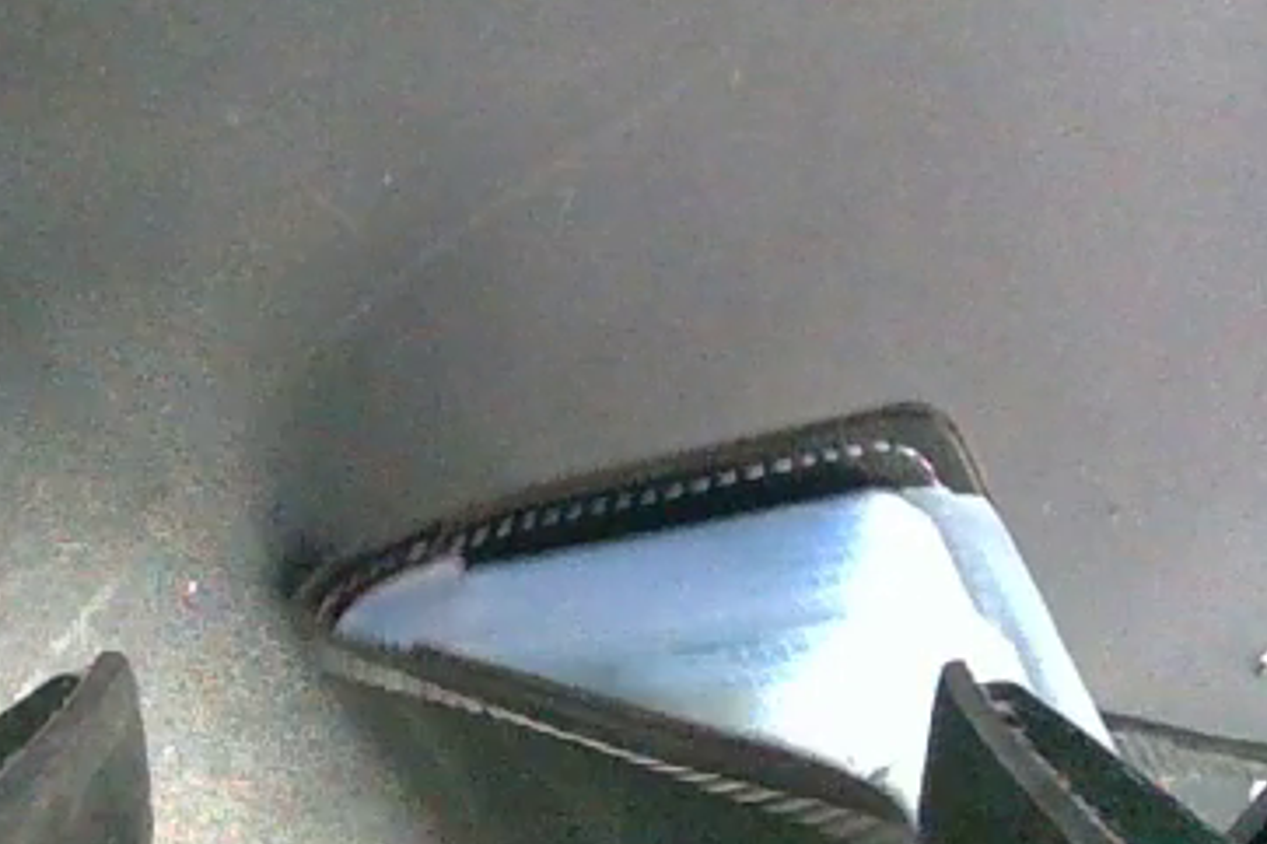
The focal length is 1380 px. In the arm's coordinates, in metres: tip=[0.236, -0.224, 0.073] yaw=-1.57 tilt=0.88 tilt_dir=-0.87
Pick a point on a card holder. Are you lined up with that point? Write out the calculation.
Card holder: at (701, 649)
Going straight down, the gripper lands at: (121, 624)
Gap right in the picture ≈ 0.029 m
Gap up in the picture ≈ 0.002 m
Picture right, in the arm's axes = (cos(yaw), sin(yaw)) = (cos(-1.57), sin(-1.57)) = (0.001, -1.000)
Picture up, in the arm's axes = (-sin(yaw), cos(yaw)) = (1.000, 0.001)
Move = gap right · picture right + gap up · picture up = 0.029 · (0.001, -1.000) + 0.002 · (1.000, 0.001) = (0.002, -0.029) m
Target = tip + move = (0.236, -0.224) + (0.002, -0.029) = (0.238, -0.253) m
Distance to move = √(0.002² + (-0.029)²) = 0.029 m
Lined up (within 0.02 m)? 0.029 ≥ 0.02, so no
